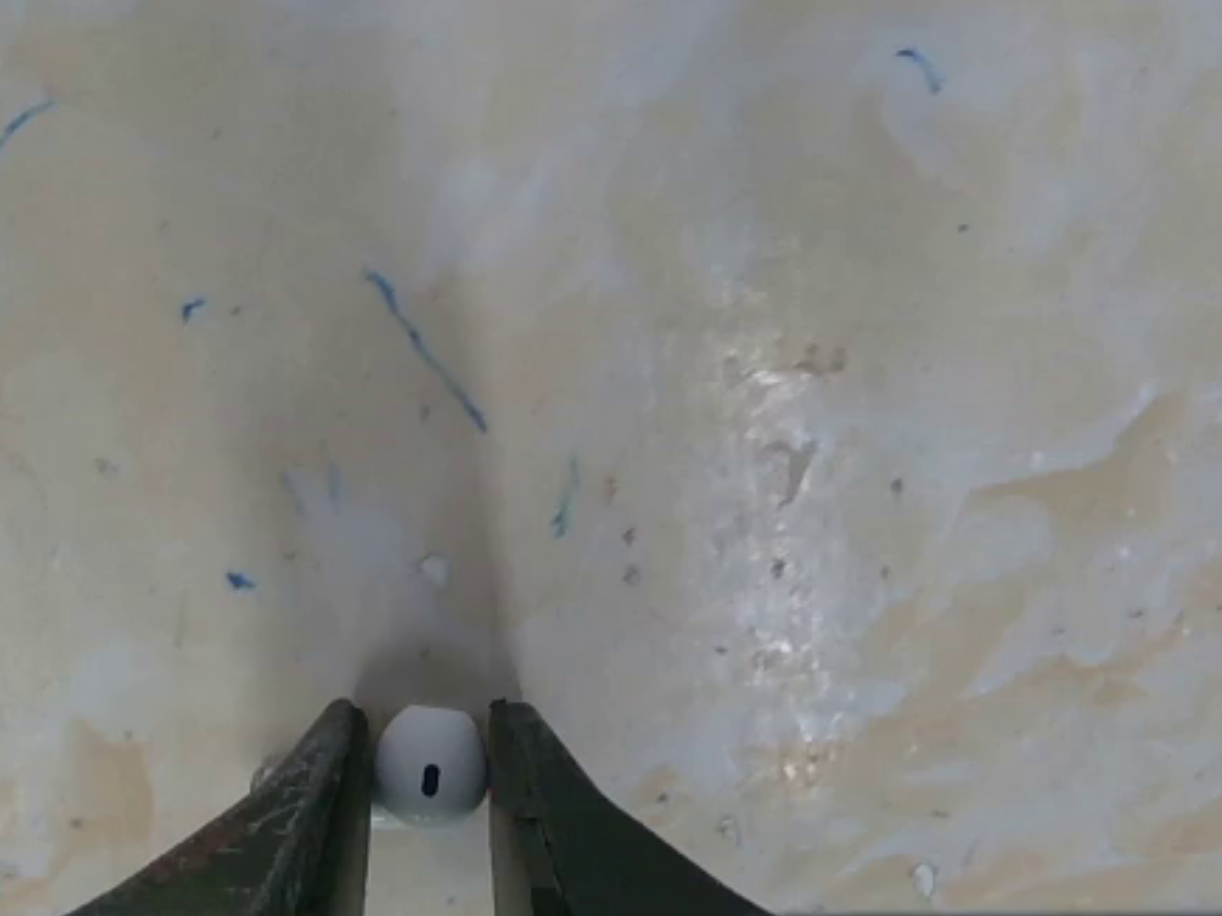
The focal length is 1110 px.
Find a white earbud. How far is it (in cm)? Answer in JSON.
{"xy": [428, 751], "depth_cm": 14.2}
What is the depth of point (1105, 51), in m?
0.13
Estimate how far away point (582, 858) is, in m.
0.09
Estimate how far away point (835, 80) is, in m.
0.13
